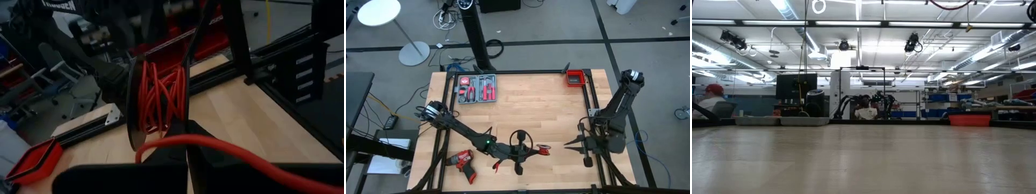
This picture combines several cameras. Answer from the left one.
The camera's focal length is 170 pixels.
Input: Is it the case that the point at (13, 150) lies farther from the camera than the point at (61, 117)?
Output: No.
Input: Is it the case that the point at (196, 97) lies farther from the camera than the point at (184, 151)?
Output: Yes.
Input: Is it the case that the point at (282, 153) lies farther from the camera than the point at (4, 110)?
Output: No.
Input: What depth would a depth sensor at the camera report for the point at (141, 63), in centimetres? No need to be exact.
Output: Approx. 13cm.
